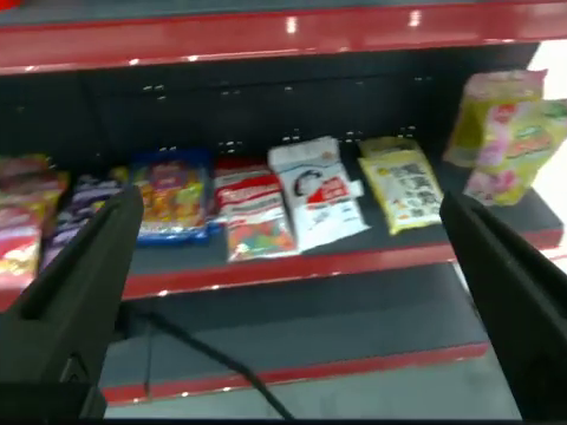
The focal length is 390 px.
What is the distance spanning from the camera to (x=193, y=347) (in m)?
0.932

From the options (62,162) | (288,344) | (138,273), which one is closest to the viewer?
(138,273)

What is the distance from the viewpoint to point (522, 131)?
68.5 centimetres

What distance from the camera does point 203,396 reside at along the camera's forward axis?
0.914m

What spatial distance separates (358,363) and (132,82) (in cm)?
79.9

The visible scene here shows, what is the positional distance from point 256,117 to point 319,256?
1.025ft

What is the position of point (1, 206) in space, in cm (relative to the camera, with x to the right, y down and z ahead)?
(-50.4, -1.1, 66.3)

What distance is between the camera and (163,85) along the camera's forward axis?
0.698 metres

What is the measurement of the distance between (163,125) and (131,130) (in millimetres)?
63

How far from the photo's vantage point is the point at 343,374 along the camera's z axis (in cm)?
97.5

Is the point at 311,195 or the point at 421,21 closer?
the point at 421,21

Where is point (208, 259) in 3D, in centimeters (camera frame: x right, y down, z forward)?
(-12.9, 8.0, 65.3)

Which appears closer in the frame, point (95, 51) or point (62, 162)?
point (95, 51)

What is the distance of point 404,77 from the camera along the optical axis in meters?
0.776

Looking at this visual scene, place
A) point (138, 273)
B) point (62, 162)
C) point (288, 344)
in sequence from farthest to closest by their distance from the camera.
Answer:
point (288, 344) → point (62, 162) → point (138, 273)

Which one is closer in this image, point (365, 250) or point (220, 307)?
point (365, 250)

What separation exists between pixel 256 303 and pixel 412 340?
40.4 centimetres

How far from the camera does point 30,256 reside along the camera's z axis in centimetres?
61.9

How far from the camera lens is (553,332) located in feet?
0.257

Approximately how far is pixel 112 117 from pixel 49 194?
0.190 metres

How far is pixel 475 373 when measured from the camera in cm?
102.6

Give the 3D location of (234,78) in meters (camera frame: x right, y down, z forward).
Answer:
(-0.092, -0.246, 0.713)

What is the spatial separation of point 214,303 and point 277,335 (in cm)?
18.4
